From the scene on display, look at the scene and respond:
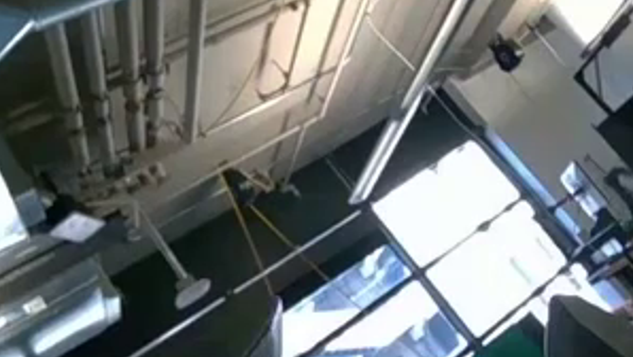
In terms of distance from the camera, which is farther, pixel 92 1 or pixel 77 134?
pixel 77 134

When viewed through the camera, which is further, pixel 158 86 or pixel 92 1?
pixel 158 86

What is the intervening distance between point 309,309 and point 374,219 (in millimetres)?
725

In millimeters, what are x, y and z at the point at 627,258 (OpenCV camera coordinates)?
(1559, 398, 3390)

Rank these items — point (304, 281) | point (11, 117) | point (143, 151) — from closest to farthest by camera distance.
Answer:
point (11, 117) < point (143, 151) < point (304, 281)

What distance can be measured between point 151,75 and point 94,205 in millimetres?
739

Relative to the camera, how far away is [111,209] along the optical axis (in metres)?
3.540

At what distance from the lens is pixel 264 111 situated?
4.020 metres

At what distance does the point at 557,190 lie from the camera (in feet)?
13.922

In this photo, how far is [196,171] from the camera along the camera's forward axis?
4.145m

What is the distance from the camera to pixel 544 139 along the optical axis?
4363mm

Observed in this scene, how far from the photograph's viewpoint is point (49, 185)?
3.255m

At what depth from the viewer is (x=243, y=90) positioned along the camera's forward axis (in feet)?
12.362

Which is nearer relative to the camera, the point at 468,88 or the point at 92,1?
the point at 92,1

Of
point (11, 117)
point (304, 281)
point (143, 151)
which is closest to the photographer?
point (11, 117)

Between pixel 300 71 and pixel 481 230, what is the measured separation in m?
1.560

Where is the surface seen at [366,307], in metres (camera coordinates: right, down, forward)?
(0.320, 0.813, 4.390)

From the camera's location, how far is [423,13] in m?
4.034

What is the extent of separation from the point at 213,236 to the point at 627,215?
257.7 centimetres

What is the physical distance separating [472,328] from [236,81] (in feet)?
6.760

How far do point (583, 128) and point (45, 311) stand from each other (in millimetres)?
3338

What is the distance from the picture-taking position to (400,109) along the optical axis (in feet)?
14.113

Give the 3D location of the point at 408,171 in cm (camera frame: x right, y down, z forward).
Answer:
(62.2, -4.6, 466.9)
